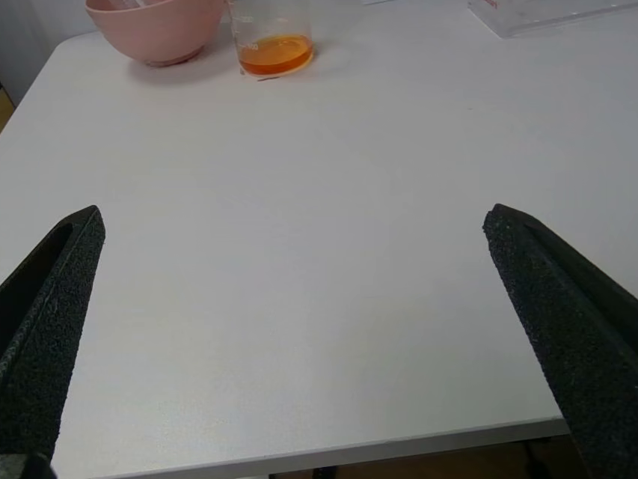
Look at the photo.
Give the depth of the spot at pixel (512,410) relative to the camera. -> 21.7 centimeters
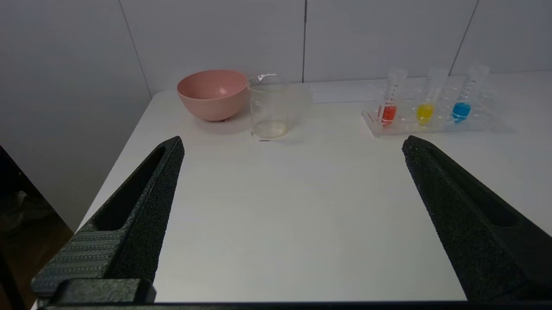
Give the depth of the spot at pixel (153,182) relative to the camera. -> 9.0 centimeters
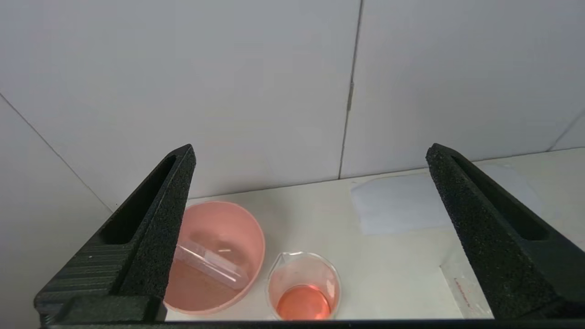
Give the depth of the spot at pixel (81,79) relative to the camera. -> 32.2 centimeters
